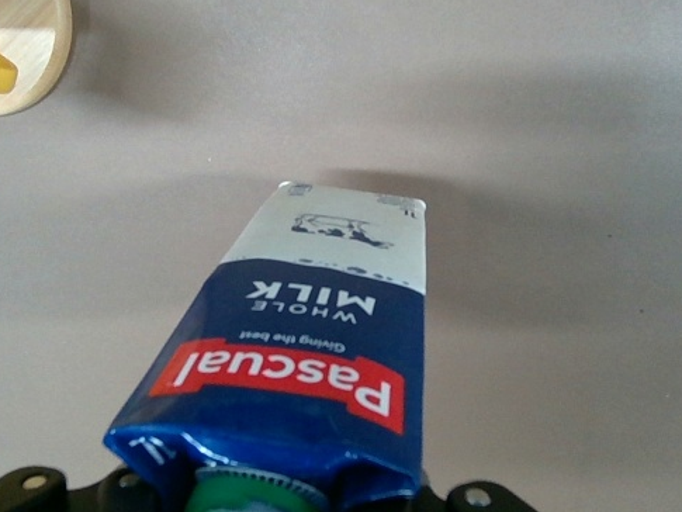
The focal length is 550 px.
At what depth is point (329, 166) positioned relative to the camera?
1.163ft

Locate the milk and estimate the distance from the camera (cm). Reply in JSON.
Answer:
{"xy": [305, 355], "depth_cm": 12.2}

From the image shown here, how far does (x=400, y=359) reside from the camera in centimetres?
12.5

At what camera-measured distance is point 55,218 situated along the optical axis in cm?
37.9

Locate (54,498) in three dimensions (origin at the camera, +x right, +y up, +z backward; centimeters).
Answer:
(-5.7, -4.8, -10.6)

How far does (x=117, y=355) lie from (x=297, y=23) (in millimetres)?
273

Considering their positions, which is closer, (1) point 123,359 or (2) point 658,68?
(2) point 658,68

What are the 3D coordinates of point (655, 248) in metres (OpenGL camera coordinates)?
(0.204, 0.005, -0.357)

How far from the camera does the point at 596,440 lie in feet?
1.326

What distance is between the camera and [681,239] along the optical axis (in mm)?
354

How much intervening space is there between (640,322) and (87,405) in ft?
1.360

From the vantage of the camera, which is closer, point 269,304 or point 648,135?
point 269,304

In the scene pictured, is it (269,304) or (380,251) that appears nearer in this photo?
(269,304)

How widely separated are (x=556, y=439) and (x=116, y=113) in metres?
0.387

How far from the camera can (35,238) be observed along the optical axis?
38.5 centimetres

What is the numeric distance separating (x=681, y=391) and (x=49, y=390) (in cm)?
47.1

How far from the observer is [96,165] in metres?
0.365

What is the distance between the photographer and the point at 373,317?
13.9 centimetres
